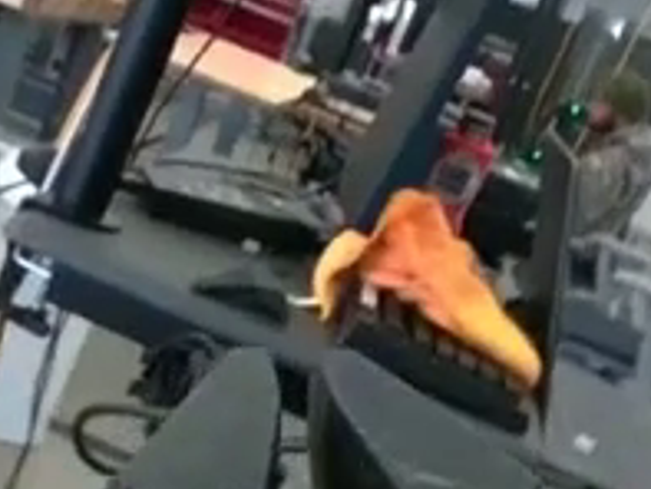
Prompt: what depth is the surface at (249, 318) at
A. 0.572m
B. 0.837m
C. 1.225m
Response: B

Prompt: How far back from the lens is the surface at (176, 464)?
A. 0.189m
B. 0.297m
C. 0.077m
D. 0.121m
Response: C

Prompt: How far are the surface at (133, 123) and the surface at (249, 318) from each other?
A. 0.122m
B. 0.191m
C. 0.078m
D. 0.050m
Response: B

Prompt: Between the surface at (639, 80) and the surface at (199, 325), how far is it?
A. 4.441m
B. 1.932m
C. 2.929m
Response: A

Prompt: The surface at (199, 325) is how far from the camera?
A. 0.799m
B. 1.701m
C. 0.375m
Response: A

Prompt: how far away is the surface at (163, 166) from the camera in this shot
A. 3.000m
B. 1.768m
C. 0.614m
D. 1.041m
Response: D

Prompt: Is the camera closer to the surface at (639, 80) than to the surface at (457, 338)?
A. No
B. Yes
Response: A

